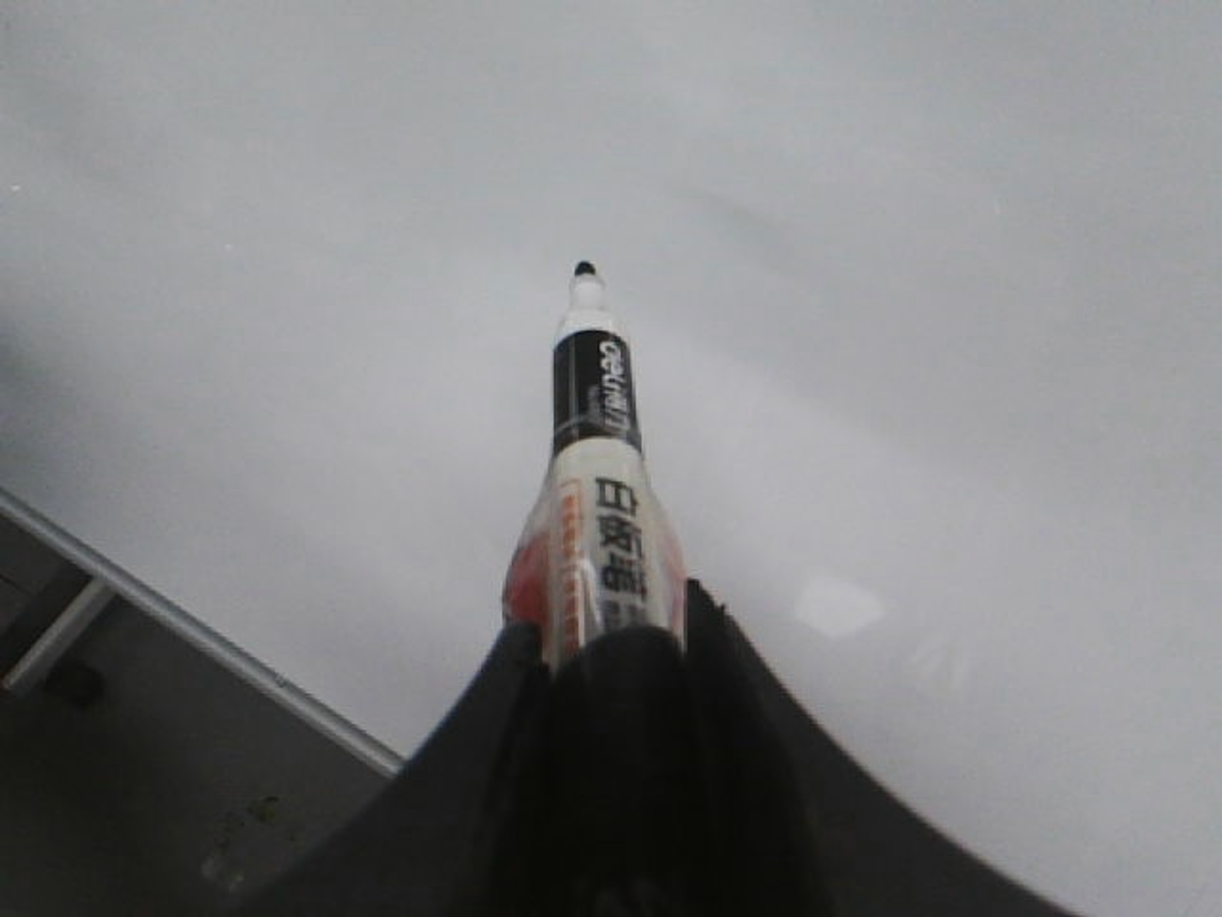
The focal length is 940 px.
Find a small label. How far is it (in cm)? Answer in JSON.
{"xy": [592, 367], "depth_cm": 15.2}
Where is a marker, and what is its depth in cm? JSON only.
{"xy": [596, 568], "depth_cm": 12.0}
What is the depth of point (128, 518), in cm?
49.0
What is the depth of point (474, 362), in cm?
33.7
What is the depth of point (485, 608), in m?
0.38
